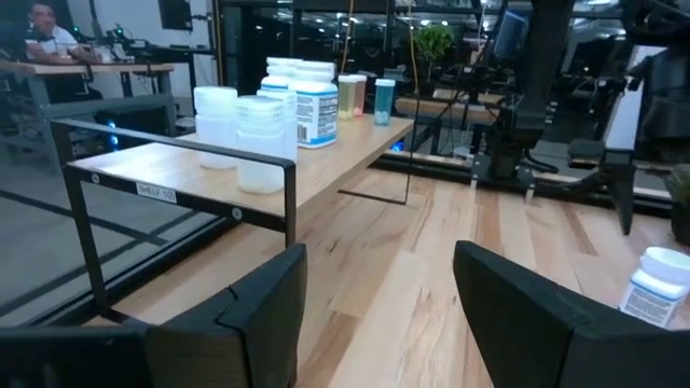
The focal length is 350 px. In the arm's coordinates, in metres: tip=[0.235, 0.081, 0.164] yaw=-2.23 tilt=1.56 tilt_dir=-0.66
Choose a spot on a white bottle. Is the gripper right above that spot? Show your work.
White bottle: at (658, 290)
Where the gripper would land: below the image
Error right in the image ≈ 0.282 m
Error up in the image ≈ 0.172 m
Image right, in the arm's axes = (cos(yaw), sin(yaw)) = (cos(-2.23), sin(-2.23)) = (-0.612, -0.790)
Image up, in the arm's axes = (-sin(yaw), cos(yaw)) = (0.790, -0.612)
Move = error right × image right + error up × image up = 0.282 × (-0.612, -0.790) + 0.172 × (0.790, -0.612) = (-0.037, -0.328) m
Target = tip + move = (0.235, 0.081) + (-0.037, -0.328) = (0.198, -0.247) m
Length of the move = √((-0.037)² + (-0.328)²) = 0.330 m
Lined up (within 0.02 m)? 0.330 ≥ 0.02, so no
